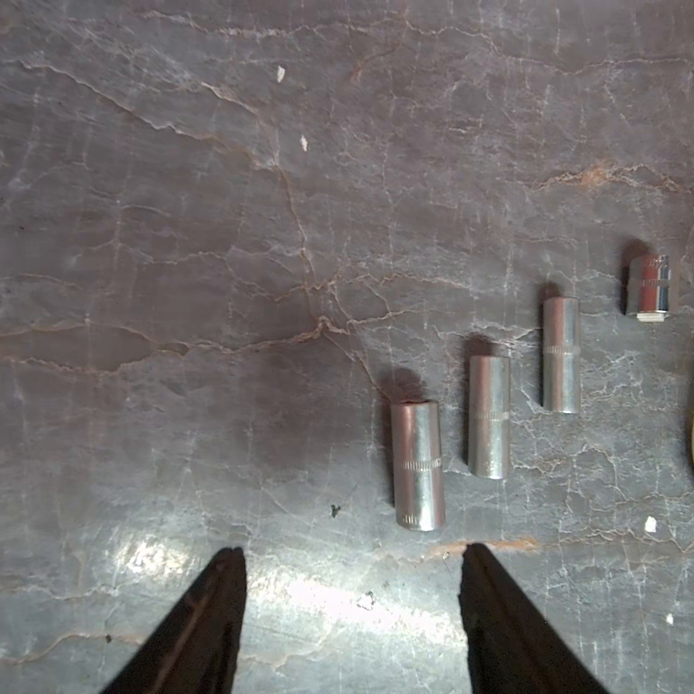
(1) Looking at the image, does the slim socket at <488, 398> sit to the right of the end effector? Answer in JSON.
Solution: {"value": true}
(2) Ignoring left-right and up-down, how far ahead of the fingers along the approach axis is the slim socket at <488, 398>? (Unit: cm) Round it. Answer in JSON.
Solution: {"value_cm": 7}
